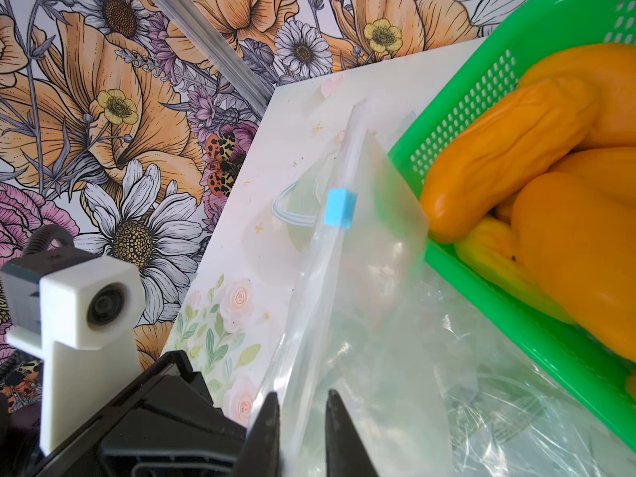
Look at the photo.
[request] Tell me the distance between the camera and the spot at pixel (315,67).
[reply] Approx. 57.0 centimeters.
[request] Tell me how far into the scene the spot at pixel (427,134) sits, measured from the camera.
[reply] Approx. 29.9 centimeters.
[request] Please report the distance between the lens and the spot at pixel (334,145).
[reply] Approx. 48.5 centimeters.
[request] From the camera, how far is the spot at pixel (53,144)?
[reply] Approx. 42.3 centimeters.
[request] Give me the depth of the spot at pixel (566,238).
[reply] Approx. 18.9 centimeters.
[request] Find which of the spot at pixel (140,382) and the spot at pixel (490,201) lies farther from the camera.
[reply] The spot at pixel (490,201).
